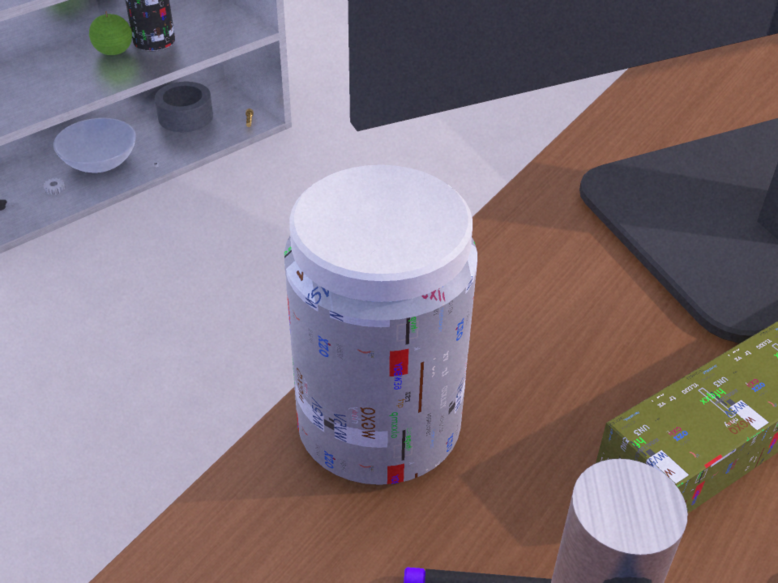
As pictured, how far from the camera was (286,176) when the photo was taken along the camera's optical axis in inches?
70.36

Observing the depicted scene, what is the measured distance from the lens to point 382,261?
0.377 meters

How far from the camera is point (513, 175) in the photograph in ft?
5.905

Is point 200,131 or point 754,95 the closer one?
point 754,95

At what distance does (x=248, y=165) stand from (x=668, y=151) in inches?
49.28

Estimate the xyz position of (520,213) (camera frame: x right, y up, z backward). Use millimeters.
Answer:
(84, 50, -618)

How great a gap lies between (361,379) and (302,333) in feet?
0.104

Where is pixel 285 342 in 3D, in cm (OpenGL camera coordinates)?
(-15.8, -7.8, -147.7)

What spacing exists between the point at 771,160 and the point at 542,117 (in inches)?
52.26

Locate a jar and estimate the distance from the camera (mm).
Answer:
[380,320], 381 mm

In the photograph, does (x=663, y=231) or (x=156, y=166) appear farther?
(x=156, y=166)

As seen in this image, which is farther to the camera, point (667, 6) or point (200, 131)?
point (200, 131)

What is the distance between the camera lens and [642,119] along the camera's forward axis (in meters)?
0.700

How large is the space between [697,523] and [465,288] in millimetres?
165

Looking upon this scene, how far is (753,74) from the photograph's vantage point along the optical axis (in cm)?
74.8

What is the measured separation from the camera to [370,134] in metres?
1.892

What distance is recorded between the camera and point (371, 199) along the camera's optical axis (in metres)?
0.406

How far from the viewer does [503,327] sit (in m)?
0.542
